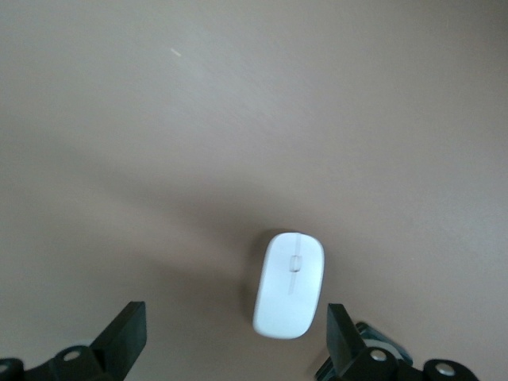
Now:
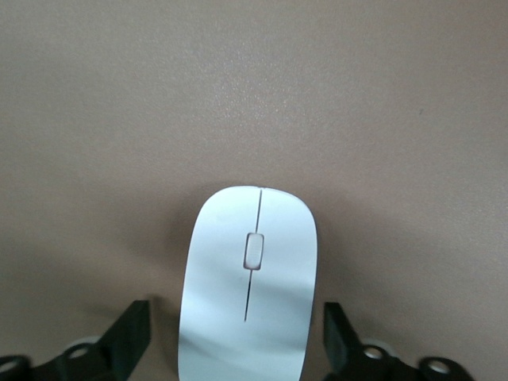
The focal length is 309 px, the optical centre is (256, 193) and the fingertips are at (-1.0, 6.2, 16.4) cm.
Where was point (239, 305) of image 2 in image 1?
[286, 288]
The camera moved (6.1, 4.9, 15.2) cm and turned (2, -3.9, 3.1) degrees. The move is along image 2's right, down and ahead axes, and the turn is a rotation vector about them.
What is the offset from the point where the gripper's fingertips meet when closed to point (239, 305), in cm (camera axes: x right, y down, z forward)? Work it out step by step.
Match in image 1: (286, 288)
Lens distortion: small
Corrected for the turn = (286, 288) rotated by (-2, 3.9, -3.1) degrees = (313, 299)
Shift in x = 313 − 239 = 74 px
Pixels from centre = 313 − 256 = 57 px
Depth = (focal length × move right − pixels from centre × move ahead) ÷ shift = (309 × 6.1 − 57 × 15.2) ÷ 74 = (1884.9 − 866.4) ÷ 74 = 1018.5 ÷ 74 = 13.8 cm
Right of the camera = (x − centre x) × depth ÷ focal length = (239 − 256) × 13.8 ÷ 309 = -0.8 cm
Down from the camera = (y − centre y) × depth ÷ focal length = (305 − 193) × 13.8 ÷ 309 = 5.0 cm
From the fingertips = (right, down, depth) − fingertips = (-0.8, 5.0, 13.8) − (-1.0, 6.2, 16.4) = (0.2, -1.2, -2.6) cm
Would closing now pinch that exact spot? maybe
